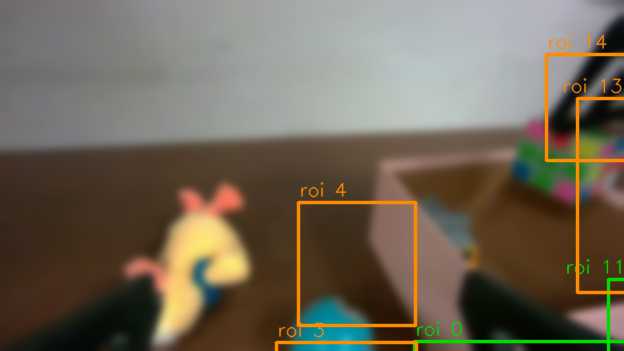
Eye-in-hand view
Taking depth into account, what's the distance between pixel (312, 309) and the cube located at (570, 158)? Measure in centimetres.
23.1

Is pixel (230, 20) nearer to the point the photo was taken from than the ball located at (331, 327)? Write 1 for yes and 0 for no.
0

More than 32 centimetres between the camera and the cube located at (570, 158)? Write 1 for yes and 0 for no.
0

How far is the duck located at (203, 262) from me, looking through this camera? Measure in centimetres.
26.6

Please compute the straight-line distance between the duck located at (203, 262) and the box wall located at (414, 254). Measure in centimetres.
17.7

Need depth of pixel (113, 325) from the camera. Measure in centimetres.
7.4

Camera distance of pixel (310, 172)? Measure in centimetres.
50.8

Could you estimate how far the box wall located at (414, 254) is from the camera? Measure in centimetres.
26.4

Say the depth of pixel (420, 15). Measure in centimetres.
56.7

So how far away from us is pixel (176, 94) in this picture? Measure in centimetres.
56.2

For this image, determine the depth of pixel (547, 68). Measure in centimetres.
65.9

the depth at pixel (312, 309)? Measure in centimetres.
22.5

